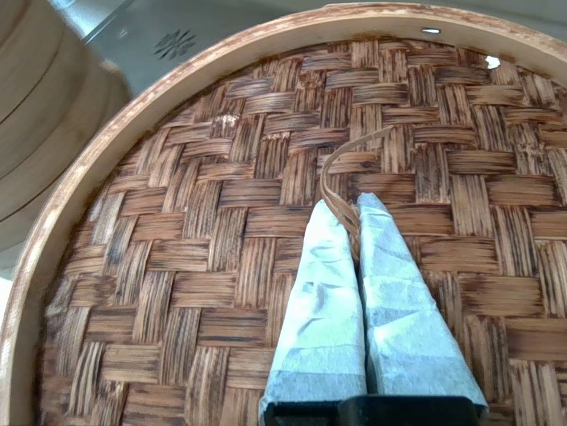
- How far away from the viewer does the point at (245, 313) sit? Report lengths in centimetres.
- Approximately 14.4 centimetres
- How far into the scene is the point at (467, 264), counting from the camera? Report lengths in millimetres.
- Approximately 136 millimetres
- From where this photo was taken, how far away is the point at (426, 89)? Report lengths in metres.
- Approximately 0.177 metres
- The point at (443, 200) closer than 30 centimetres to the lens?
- Yes
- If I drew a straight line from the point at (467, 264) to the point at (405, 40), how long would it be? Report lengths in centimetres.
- Approximately 12.4 centimetres
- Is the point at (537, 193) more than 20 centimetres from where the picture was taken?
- No
